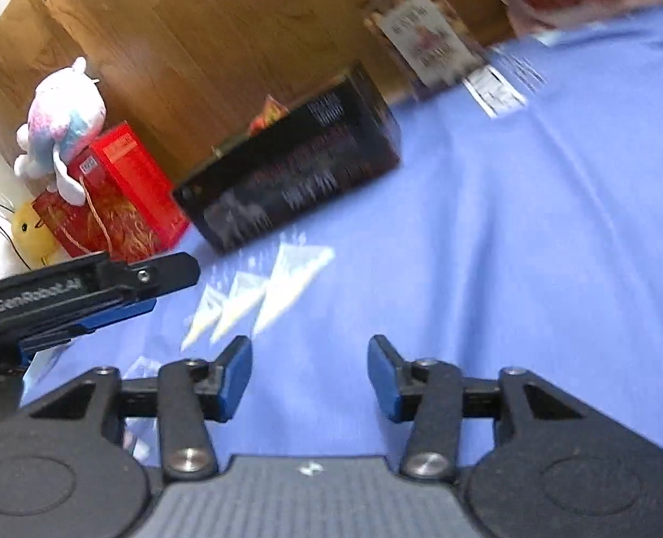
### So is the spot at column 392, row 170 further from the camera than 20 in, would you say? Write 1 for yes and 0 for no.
0

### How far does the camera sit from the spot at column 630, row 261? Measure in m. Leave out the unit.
0.128

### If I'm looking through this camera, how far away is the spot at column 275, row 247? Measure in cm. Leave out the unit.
32.5

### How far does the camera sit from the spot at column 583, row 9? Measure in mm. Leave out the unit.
277

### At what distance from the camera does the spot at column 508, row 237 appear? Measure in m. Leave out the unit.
0.177

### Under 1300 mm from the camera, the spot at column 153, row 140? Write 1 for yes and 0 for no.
1

